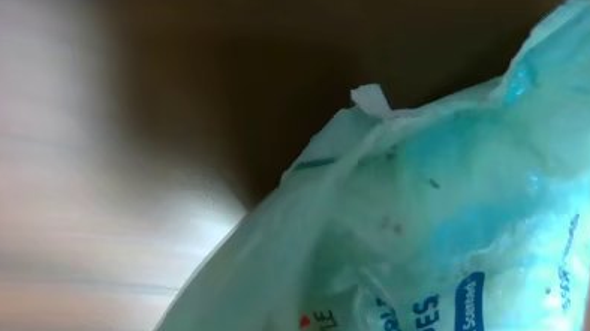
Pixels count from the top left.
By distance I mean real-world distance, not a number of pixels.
Please compute the straight-line distance between pixel (325, 264) and pixel (240, 57). Answer: approx. 4 cm
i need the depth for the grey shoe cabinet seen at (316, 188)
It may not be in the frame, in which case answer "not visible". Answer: not visible
Give the pixel coordinates of a teal wipes packet. It may not be in the frame, in which case answer "not visible". Answer: (448, 256)
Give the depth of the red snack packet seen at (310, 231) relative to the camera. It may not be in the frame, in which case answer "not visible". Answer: not visible
